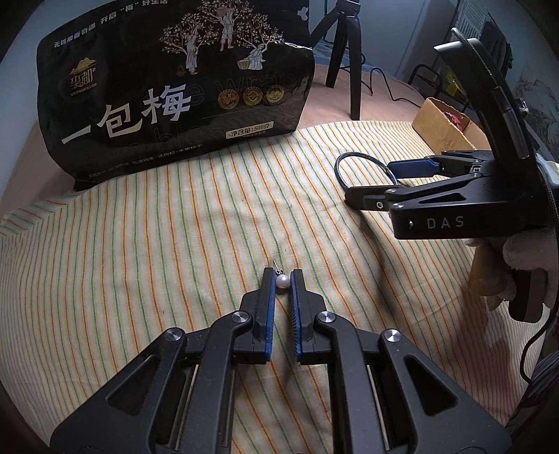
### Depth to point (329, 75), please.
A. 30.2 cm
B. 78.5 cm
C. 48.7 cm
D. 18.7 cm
A

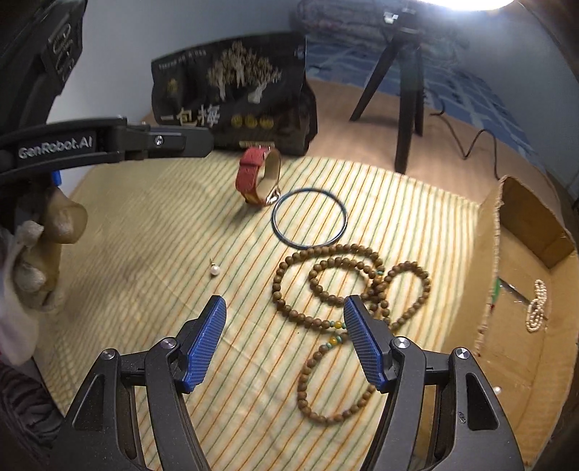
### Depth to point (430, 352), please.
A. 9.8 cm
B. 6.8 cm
B

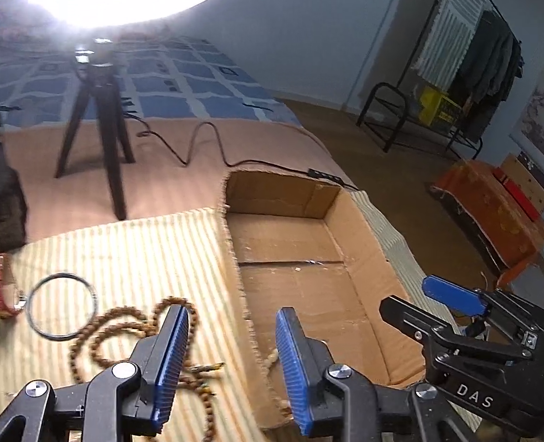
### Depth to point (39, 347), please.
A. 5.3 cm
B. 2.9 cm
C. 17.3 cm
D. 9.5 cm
C

